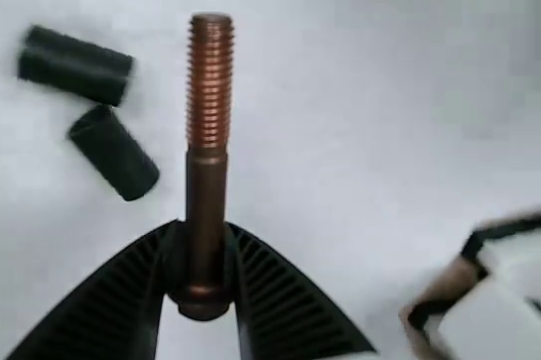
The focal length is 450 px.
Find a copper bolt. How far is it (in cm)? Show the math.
Position in the image: (207, 133)
Endpoints: (203, 320), (216, 13)
Size in pixels = √((216 − 203)² + (320 − 13)²) = 307 px
Actual size ≈ 7.8 cm
Depth = focal length × actual size ÷ size in pixels = 450 × 7.8 ÷ 307 = 11.4 cm
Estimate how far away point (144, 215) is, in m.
0.191
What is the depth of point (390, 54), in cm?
17.2
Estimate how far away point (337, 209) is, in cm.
20.5
